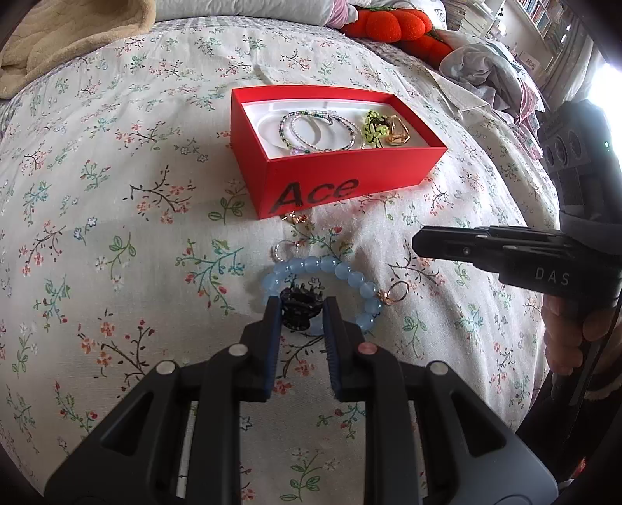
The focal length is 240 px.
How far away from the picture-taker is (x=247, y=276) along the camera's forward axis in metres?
0.15

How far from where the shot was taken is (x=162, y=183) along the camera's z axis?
0.527 feet

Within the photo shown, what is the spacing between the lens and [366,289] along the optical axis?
0.512ft

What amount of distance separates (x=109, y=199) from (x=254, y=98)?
14.0 centimetres

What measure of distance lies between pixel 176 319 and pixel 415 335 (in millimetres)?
157

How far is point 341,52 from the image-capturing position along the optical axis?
357mm

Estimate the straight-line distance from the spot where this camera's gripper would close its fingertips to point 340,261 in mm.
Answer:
54

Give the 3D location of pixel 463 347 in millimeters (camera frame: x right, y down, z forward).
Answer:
(129, 82, 144)

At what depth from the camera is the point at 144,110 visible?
198mm

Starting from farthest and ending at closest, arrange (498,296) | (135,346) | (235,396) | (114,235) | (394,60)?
1. (394,60)
2. (498,296)
3. (114,235)
4. (135,346)
5. (235,396)

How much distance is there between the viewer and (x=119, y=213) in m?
0.14

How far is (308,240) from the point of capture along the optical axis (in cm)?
17.3

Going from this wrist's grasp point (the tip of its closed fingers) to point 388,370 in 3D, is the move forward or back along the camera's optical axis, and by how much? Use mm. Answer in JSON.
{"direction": "back", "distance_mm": 65}

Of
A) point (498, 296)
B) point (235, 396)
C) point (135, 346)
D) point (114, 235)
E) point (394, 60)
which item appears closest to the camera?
point (235, 396)

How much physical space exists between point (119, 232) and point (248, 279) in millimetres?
100

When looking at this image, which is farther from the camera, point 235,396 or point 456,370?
point 456,370

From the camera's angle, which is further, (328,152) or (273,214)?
(273,214)

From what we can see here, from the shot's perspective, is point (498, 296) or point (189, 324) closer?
point (189, 324)

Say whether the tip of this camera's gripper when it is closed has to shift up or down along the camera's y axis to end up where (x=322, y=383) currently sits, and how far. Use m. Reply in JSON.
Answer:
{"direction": "down", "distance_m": 0.048}

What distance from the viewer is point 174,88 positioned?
242mm

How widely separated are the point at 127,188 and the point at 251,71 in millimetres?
283

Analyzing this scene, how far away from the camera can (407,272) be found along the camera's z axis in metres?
0.17

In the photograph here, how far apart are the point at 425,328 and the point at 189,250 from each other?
17.5 centimetres

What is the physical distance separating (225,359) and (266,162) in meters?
0.10

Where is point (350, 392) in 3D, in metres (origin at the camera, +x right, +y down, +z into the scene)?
(0.016, 0.048, 0.065)

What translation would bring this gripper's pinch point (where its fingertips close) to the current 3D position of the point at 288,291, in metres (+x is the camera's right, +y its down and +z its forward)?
(-0.007, -0.008, 0.003)

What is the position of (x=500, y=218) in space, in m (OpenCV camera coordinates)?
(0.294, -0.038, 0.259)
